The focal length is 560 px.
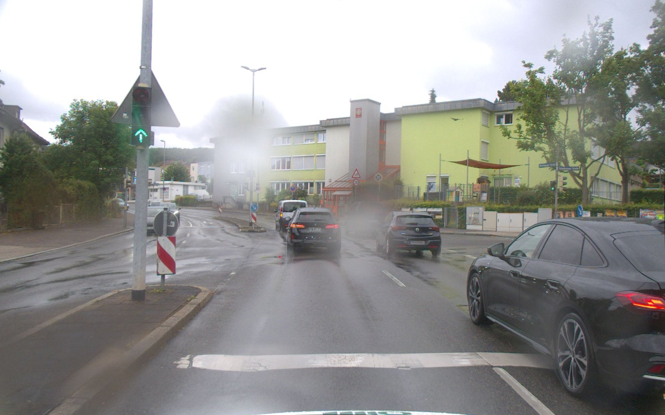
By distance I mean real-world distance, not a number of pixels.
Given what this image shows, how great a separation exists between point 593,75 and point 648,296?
34512mm

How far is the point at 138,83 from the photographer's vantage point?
831 cm

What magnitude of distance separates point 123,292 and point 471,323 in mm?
5467

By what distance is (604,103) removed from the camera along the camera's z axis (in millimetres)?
37563

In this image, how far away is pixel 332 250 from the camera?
61.5 feet

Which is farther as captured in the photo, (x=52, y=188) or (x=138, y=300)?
(x=52, y=188)

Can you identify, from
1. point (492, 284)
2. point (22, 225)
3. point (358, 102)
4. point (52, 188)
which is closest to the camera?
point (492, 284)

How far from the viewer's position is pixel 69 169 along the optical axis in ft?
131

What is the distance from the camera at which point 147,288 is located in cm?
832

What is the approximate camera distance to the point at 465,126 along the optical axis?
54663mm

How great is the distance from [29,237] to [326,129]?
152ft

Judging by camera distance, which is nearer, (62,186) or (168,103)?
(168,103)

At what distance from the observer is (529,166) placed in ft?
176

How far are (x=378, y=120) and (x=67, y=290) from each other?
2087 inches

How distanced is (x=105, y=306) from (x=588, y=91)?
112 ft

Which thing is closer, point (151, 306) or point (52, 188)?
point (151, 306)

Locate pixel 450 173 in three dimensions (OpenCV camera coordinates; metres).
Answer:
(11.14, -2.93, 55.54)

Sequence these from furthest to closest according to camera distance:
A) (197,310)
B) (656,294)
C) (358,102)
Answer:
(358,102) > (197,310) > (656,294)

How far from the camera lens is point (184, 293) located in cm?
918

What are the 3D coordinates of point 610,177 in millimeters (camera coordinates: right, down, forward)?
(28030, -2581, 57610)

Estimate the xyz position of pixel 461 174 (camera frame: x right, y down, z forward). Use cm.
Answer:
(1210, -273, 5476)

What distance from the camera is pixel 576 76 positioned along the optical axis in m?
34.5

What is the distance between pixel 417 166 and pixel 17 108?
36.1 meters
